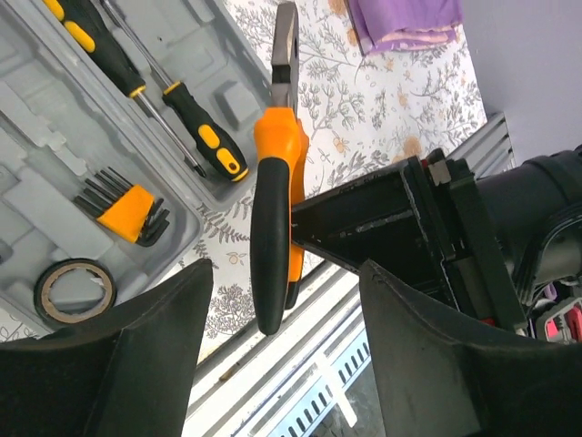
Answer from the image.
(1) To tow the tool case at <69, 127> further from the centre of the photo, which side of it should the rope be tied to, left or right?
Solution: left
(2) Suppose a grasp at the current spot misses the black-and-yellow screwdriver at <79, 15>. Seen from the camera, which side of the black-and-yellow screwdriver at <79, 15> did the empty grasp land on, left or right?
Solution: right
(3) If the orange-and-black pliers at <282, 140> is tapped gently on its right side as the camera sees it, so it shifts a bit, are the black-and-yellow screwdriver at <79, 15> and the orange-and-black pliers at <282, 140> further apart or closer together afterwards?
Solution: closer together
